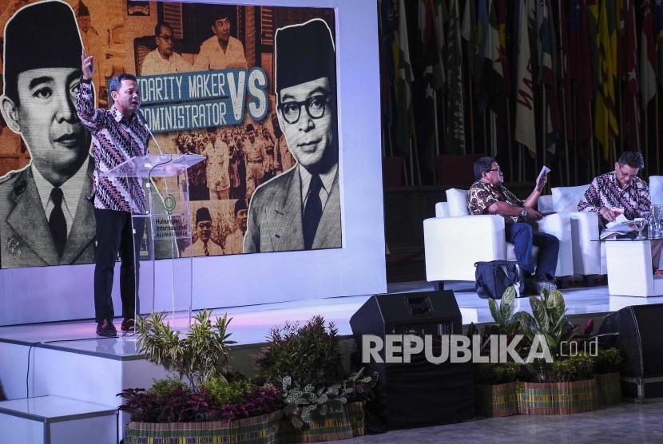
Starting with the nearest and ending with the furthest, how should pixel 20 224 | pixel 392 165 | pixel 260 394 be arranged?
pixel 260 394 < pixel 20 224 < pixel 392 165

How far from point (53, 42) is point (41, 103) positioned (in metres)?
0.38

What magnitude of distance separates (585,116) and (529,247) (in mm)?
6055

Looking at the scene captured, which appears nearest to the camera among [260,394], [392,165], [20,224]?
[260,394]

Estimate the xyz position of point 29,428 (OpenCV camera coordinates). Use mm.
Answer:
(-1181, 806, 6992)

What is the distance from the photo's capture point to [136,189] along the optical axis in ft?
27.7

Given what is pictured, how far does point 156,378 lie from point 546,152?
11.5 metres

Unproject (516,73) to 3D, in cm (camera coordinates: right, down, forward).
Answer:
(185, -148, 1787)

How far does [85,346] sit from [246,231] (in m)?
4.25

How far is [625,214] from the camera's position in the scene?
13.6 meters

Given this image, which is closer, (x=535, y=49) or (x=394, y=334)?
(x=394, y=334)

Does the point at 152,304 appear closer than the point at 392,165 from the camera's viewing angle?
Yes

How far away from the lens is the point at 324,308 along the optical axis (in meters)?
11.2

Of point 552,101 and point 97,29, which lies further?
point 552,101

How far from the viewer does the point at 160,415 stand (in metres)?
6.79

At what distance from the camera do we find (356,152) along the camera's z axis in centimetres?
1279

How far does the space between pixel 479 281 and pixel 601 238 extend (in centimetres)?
88

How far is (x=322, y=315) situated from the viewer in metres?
10.4

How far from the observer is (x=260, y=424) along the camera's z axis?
22.8 ft

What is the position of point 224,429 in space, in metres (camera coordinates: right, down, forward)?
(-0.41, 0.78, 6.76)

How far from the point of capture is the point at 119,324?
1000cm

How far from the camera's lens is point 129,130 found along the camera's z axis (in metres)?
8.62

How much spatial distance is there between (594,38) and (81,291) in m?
8.85
